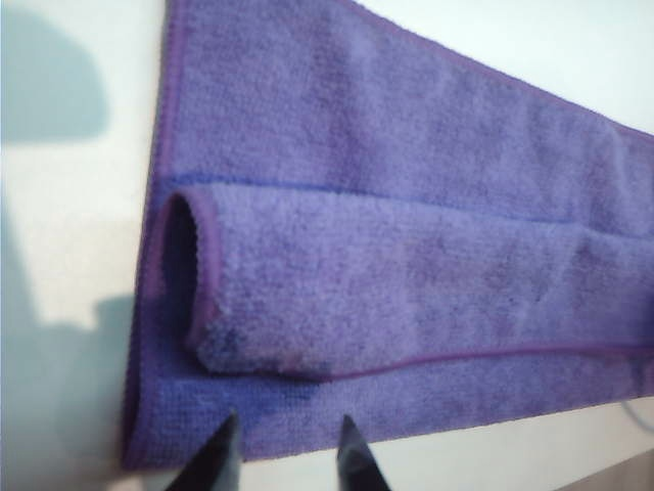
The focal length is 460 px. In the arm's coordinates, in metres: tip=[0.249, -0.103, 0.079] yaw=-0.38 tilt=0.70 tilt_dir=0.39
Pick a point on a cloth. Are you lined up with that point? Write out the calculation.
Cloth: pixel (399, 239)
Going straight down, the gripper lands at: (222, 373)
Gap right in the image ≈ 0.055 m
Gap up in the image ≈ 0.039 m
Image right, in the arm's axes = (cos(yaw), sin(yaw)) = (cos(-0.38), sin(-0.38)) = (0.929, -0.371)
Image up, in the arm's axes = (-sin(yaw), cos(yaw)) = (0.371, 0.929)
Move = gap right · image right + gap up · image up = 0.055 · (0.929, -0.371) + 0.039 · (0.371, 0.929) = (0.066, 0.016) m
Target = tip + move = (0.249, -0.103) + (0.066, 0.016) = (0.315, -0.087) m
Length of the move = √(0.066² + 0.016²) = 0.068 m
Lined up (within 0.02 m)? 0.068 ≥ 0.02, so no
